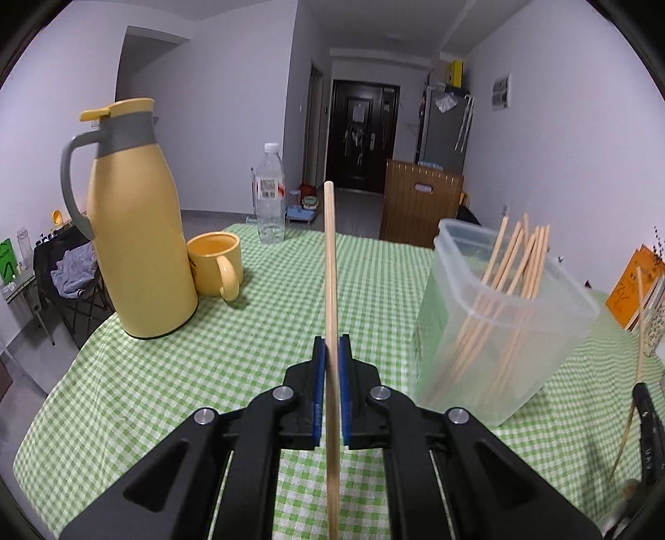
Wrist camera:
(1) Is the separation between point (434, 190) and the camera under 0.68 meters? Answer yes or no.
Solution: no
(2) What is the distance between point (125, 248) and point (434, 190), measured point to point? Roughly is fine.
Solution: That's roughly 1.3 meters.
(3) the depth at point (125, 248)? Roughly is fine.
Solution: 0.2 meters from the camera.
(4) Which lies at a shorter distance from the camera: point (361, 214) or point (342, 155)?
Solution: Point (361, 214), it seems.
